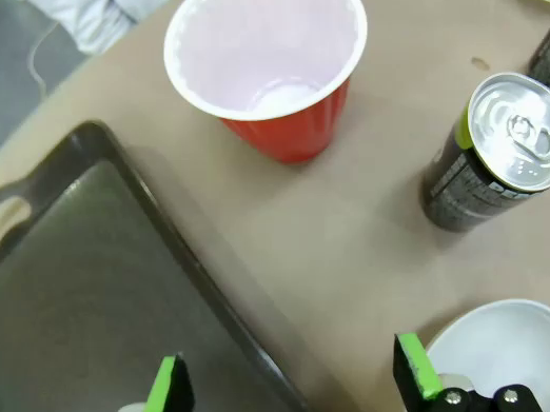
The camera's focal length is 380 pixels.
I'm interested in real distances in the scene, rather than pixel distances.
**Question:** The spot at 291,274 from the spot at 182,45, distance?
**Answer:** 5.8 in

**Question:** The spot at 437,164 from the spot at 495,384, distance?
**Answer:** 5.4 in

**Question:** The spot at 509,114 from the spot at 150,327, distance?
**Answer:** 9.1 in

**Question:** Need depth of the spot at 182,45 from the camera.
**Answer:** 7.0 in

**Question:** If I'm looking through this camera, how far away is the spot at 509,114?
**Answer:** 5.3 in

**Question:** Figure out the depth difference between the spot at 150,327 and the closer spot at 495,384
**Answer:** 1.6 in

